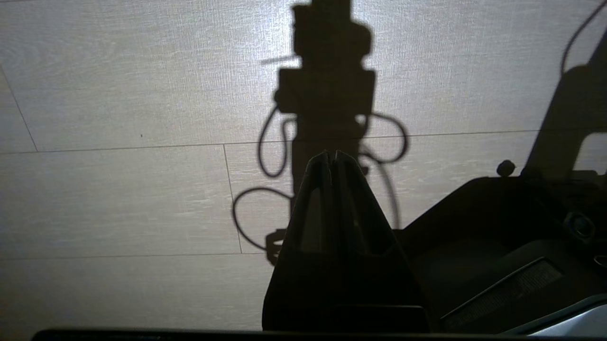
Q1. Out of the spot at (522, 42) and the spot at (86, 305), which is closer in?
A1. the spot at (522, 42)

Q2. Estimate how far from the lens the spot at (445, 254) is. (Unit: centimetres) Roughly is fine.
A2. 51 centimetres

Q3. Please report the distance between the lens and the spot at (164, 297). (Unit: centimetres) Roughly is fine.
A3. 57 centimetres

